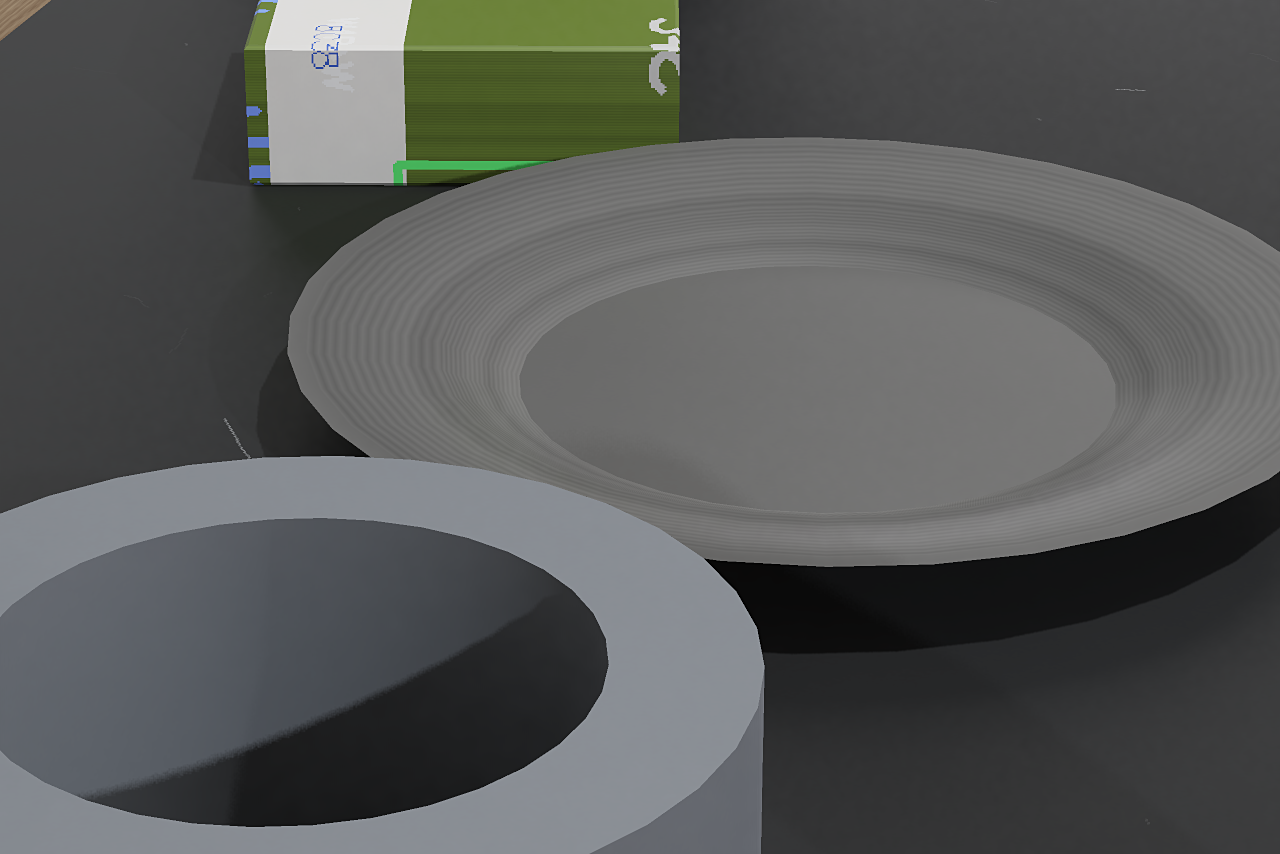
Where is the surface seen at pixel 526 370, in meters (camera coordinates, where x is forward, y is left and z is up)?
(0.619, 0.019, 0.010)

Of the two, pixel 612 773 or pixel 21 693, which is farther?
pixel 21 693

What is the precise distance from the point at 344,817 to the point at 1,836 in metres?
0.095

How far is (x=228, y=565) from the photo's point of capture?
470 millimetres

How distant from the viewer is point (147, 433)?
60.5cm

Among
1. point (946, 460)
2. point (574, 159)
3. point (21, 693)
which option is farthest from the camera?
point (574, 159)

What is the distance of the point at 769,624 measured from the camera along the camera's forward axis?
545 mm

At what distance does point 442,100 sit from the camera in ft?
2.294

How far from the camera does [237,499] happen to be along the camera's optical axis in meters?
0.474

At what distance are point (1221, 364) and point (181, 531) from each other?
0.210 m

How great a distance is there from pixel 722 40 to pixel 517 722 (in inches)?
13.38

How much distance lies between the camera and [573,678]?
1.498ft

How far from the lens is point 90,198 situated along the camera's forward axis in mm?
701

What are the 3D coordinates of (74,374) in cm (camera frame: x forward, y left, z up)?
(62.6, 9.7, 0.9)

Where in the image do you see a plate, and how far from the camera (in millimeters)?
(814,346), 628 millimeters

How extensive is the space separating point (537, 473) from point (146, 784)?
109 mm

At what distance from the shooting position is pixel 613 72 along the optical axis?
0.697 meters
